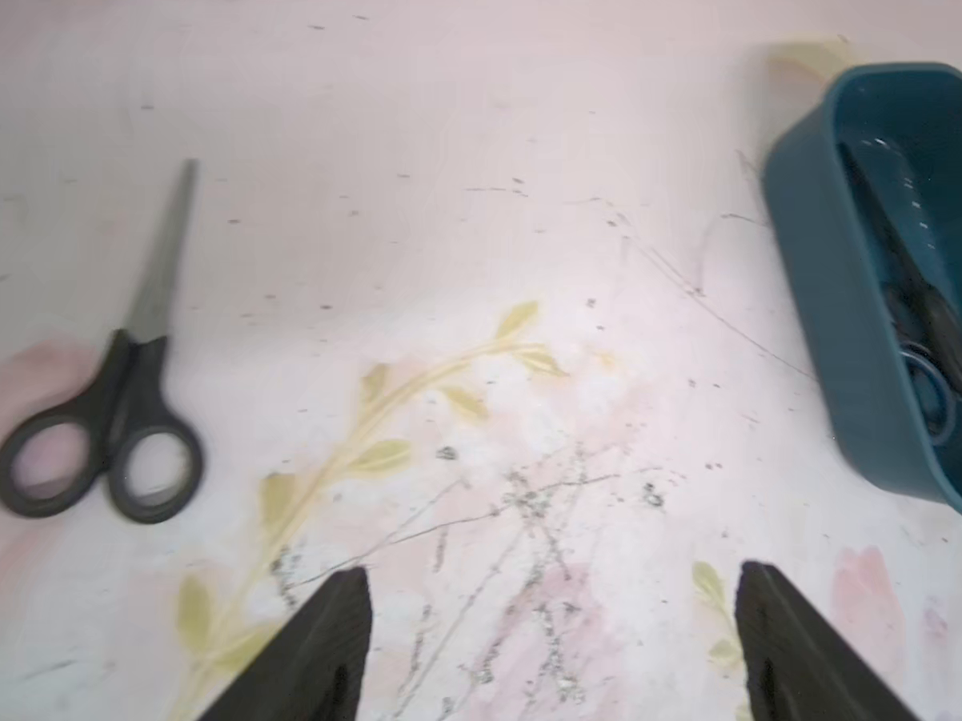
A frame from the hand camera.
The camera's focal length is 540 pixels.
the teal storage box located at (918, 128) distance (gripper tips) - 41.6 cm
